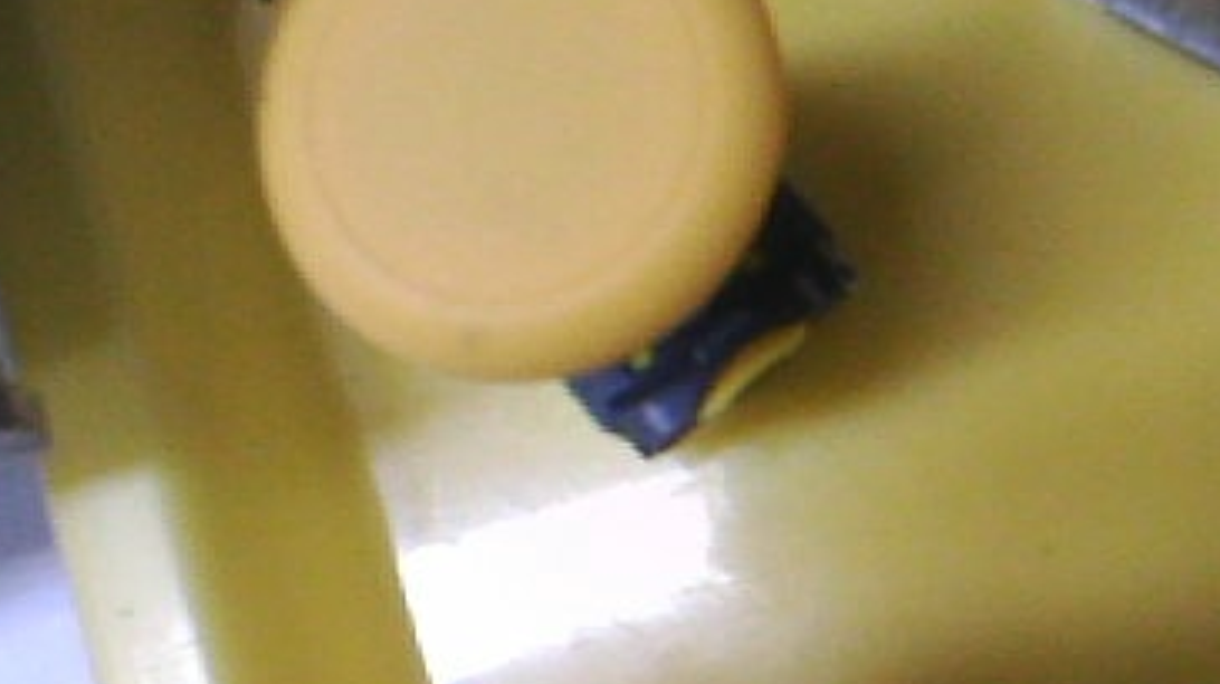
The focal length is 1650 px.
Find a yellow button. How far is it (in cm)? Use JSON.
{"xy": [521, 88], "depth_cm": 11.6}
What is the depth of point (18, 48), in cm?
16.9
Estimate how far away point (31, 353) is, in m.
0.168
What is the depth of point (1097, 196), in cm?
18.4
